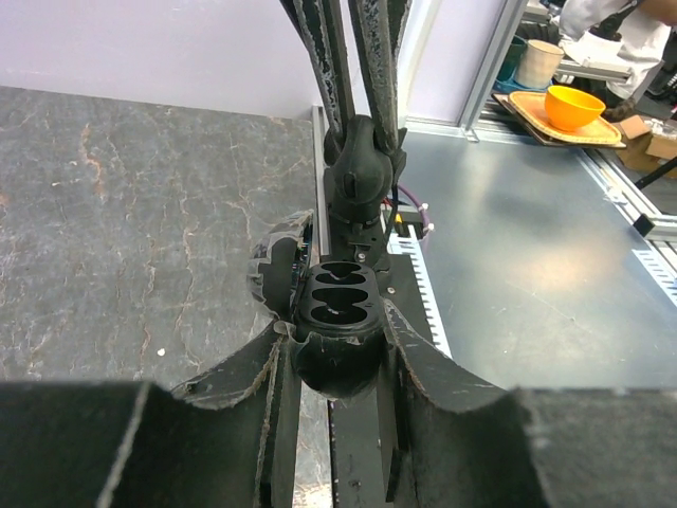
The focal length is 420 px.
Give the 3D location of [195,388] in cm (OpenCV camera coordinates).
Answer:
(-2.7, 2.4, 7.4)

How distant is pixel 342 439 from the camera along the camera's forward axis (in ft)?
1.137

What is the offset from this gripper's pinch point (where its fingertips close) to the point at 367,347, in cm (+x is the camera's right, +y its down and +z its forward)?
(0.8, 0.7, -3.5)

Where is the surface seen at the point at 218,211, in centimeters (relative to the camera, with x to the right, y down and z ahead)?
(-15.9, -5.6, 52.1)

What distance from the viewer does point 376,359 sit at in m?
0.117

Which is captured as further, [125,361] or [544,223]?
[544,223]

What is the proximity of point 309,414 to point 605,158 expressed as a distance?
799mm

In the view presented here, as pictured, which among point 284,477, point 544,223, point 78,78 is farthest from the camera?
point 78,78

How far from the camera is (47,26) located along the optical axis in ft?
2.031

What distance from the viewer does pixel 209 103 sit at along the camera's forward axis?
72.2cm

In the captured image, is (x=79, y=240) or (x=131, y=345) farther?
(x=79, y=240)

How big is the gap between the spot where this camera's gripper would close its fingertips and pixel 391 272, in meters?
0.345

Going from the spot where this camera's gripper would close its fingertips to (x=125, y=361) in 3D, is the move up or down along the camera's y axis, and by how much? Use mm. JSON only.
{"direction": "down", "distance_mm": 74}

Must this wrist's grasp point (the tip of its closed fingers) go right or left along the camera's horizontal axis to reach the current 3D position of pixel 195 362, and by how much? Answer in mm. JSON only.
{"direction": "left", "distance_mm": 133}

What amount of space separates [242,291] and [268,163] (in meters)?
0.246

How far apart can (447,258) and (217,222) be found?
0.291 meters

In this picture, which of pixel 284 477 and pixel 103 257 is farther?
pixel 103 257

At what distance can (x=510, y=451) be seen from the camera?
38mm

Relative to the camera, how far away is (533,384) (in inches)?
16.39

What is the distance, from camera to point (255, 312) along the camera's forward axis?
42.3 cm

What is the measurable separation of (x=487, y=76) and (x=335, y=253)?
0.472 meters

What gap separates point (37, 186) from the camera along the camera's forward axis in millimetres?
496

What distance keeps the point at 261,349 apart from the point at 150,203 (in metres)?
0.474

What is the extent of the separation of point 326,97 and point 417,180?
1.833 feet

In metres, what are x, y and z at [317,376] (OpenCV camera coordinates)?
(-0.007, 0.033, 0.113)

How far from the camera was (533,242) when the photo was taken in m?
0.585

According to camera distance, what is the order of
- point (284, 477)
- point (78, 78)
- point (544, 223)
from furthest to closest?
point (78, 78), point (544, 223), point (284, 477)
